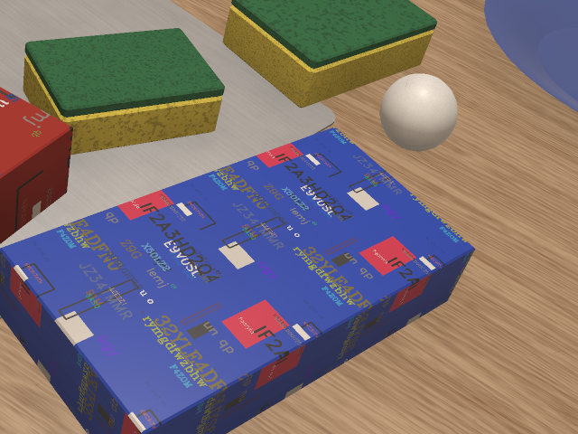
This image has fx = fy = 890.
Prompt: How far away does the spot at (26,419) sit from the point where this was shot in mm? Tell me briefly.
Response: The depth is 322 mm.

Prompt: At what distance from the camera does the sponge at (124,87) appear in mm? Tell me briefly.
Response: 427 mm.

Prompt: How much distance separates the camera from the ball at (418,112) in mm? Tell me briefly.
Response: 472 mm or so.

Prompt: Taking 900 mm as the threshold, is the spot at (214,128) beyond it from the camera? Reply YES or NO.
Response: NO.

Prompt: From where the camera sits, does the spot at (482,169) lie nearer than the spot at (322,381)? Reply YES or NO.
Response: NO.

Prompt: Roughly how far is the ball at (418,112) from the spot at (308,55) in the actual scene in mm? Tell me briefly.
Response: About 68 mm apart.

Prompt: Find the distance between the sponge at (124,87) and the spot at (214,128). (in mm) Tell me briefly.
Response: Around 57 mm, point to point.

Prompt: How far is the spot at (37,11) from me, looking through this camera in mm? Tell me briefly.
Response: Somewhere near 511 mm.

